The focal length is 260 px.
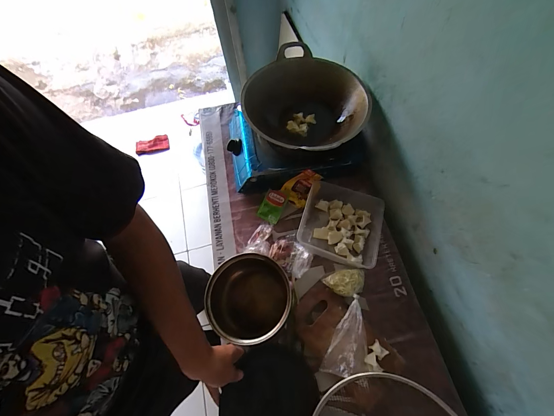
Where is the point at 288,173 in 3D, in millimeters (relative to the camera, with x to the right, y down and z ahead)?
(31, -94, 714)

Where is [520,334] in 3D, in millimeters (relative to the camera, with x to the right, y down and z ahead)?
(407, 212, 436)

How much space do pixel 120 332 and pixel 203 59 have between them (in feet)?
7.62

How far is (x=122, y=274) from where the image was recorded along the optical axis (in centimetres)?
41.4

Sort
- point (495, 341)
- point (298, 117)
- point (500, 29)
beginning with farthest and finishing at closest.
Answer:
1. point (298, 117)
2. point (495, 341)
3. point (500, 29)

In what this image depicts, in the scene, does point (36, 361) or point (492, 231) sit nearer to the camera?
point (36, 361)

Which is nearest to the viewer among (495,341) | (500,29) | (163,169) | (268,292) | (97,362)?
(97,362)

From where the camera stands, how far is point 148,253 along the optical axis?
1.358ft

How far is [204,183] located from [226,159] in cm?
79.9

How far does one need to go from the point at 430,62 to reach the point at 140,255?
0.62 metres

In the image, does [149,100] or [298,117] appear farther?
[149,100]

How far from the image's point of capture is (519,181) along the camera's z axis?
0.38 meters

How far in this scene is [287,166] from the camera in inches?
28.27

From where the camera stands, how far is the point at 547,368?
40.4 cm

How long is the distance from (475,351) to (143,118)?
7.085ft

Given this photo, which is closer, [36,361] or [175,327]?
[36,361]

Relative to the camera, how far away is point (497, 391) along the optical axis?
523mm

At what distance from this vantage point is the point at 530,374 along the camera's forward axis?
439 mm

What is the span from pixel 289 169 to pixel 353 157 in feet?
0.59

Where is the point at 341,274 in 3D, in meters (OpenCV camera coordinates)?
(0.156, 0.160, 0.633)

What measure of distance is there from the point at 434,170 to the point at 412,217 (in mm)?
174

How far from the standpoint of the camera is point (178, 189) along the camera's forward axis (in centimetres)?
161.4

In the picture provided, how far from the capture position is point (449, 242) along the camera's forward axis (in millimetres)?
552
